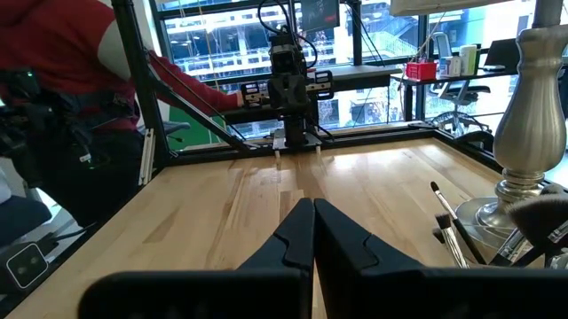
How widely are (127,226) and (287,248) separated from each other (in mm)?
514

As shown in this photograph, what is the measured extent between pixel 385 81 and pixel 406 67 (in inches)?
54.31

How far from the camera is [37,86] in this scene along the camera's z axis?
655mm

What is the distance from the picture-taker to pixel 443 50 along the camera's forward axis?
8.956ft

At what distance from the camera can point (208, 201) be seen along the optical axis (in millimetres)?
549

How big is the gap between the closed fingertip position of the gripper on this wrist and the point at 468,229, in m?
0.311

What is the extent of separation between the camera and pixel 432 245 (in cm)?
36.3

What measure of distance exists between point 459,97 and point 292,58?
2978mm

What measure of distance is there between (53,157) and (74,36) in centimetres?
31.2

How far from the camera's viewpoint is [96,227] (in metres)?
0.495

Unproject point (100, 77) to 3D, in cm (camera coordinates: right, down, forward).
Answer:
(-50.4, -22.1, 76.3)

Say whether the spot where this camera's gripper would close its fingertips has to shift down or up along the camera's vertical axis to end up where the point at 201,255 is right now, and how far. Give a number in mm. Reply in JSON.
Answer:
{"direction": "down", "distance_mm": 113}

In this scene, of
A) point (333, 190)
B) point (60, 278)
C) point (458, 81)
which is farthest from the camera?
point (458, 81)

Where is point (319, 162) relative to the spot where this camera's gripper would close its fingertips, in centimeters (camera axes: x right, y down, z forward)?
(6.0, -1.3, 57.3)

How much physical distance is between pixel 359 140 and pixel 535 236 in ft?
1.863

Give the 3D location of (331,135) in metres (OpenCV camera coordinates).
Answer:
(0.117, -0.069, 0.798)

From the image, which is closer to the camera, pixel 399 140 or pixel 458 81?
pixel 399 140

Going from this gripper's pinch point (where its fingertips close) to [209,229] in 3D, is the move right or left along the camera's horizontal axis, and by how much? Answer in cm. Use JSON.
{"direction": "left", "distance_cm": 13.7}

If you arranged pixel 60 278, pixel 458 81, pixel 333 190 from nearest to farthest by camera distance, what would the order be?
pixel 60 278 → pixel 333 190 → pixel 458 81

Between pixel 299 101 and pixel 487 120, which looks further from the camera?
pixel 487 120

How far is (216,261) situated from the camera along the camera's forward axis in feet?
1.243

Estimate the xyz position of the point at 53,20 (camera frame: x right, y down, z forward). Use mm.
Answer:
(-572, -339, 692)

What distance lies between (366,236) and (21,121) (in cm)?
83.8

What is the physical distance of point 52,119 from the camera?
0.681 meters

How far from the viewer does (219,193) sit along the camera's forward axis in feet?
1.897

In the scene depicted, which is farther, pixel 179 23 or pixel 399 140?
pixel 179 23

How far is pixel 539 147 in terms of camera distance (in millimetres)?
280
